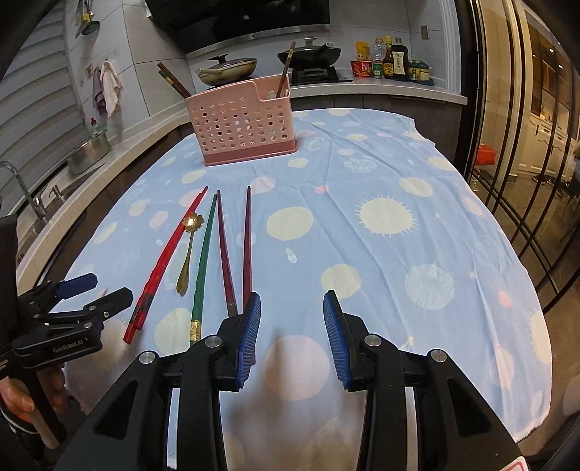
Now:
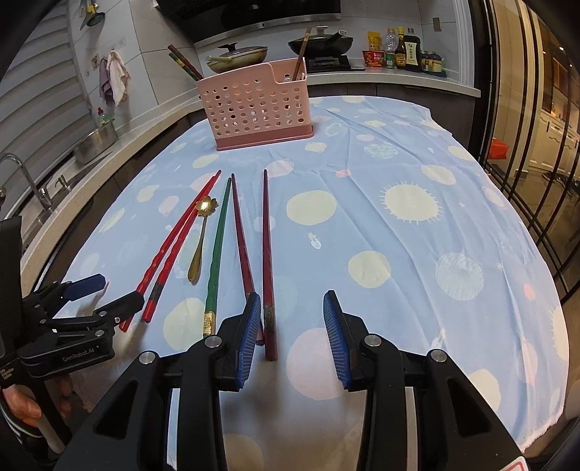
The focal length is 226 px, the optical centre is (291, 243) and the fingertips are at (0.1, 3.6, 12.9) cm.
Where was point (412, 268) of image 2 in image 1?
[382, 280]
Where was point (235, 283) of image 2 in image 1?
[218, 295]
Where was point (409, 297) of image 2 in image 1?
[378, 307]
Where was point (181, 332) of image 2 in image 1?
[171, 339]
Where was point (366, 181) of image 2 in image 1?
[343, 196]
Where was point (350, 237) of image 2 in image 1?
[324, 251]
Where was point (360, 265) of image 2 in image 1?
[332, 277]
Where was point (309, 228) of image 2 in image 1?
[286, 243]
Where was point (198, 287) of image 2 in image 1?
[185, 298]
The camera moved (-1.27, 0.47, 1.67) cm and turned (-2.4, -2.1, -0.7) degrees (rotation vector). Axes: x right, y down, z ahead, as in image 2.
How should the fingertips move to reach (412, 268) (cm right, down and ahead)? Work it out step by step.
Same point in image 1: (382, 280)
Lens distortion: too large to triangulate
Estimated depth ≈ 15.9 cm
Right of the camera ≈ 9.6 cm
Down from the camera ≈ 1.9 cm
Offset = (right, down, depth) − fingertips = (9.6, 1.9, 15.9) − (0.1, 3.6, 12.9) = (9.5, -1.7, 3.0) cm
If I closed now, would that point be between the fingertips? no
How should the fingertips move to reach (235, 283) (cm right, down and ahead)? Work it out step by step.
Same point in image 1: (218, 295)
Lens distortion: small
Without the rotation = (218, 295) rotated by (2.4, 2.1, 0.7) degrees = (227, 284)
Shift in x = 227 − 235 = -8 px, too small to triangulate
Estimated depth ≈ 17.7 cm
Right of the camera ≈ -4.5 cm
Down from the camera ≈ 3.3 cm
Offset = (right, down, depth) − fingertips = (-4.5, 3.3, 17.7) − (0.1, 3.6, 12.9) = (-4.6, -0.3, 4.8) cm
If I closed now, would that point be between the fingertips? no
